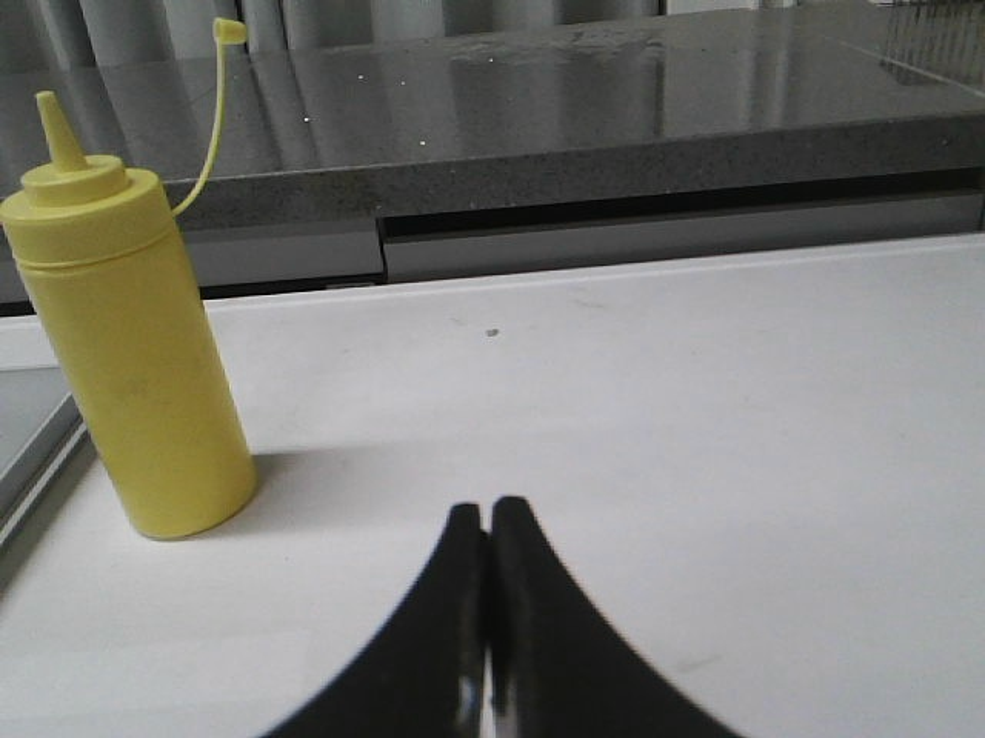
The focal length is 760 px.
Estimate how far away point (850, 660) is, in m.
0.280
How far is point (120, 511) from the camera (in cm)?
38.7
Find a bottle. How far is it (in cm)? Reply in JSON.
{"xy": [94, 237], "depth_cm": 29.0}
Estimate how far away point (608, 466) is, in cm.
38.7
